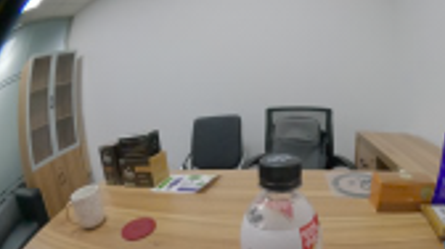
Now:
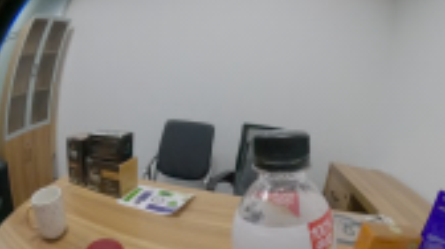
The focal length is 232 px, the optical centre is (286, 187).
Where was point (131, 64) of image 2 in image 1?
[148, 76]
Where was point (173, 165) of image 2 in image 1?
[207, 158]
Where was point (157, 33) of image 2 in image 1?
[167, 42]
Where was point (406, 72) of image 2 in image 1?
[413, 33]
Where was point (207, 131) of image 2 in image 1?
[235, 121]
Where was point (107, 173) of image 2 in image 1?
[139, 168]
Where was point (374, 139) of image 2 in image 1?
[398, 103]
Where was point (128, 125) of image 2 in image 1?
[158, 131]
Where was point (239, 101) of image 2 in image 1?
[260, 89]
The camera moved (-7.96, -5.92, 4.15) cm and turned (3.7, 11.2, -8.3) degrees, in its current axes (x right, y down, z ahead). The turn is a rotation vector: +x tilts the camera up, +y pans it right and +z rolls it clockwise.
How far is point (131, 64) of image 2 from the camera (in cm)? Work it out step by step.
In image 1: (148, 76)
Lens distortion: too large to triangulate
Depth ≈ 138.2 cm
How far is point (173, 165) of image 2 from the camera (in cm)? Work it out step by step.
In image 1: (207, 158)
Lens distortion: too large to triangulate
Depth ≈ 140.4 cm
